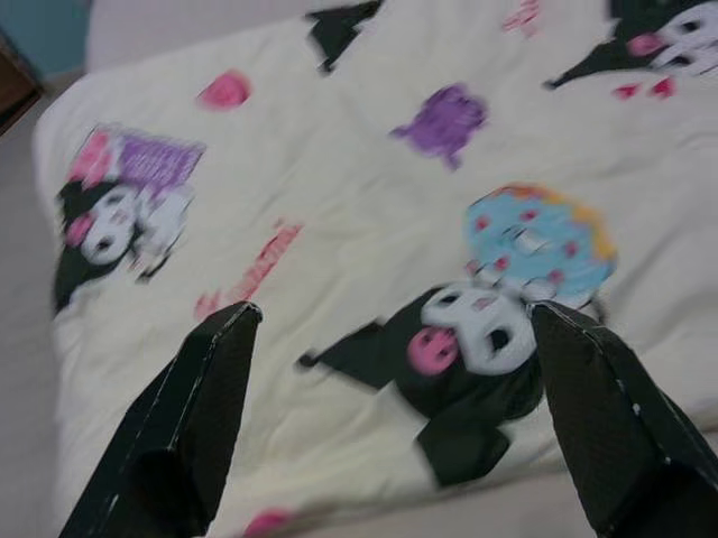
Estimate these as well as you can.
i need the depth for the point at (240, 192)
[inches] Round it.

Depth: 21 in.

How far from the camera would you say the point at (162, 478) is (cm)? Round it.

Looks like 7 cm.

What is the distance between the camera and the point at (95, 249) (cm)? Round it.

Roughly 53 cm.

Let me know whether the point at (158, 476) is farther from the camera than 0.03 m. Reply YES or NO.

YES

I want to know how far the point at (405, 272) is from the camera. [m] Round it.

Around 0.44 m.

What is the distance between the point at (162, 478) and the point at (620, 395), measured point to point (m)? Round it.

roughly 0.07 m

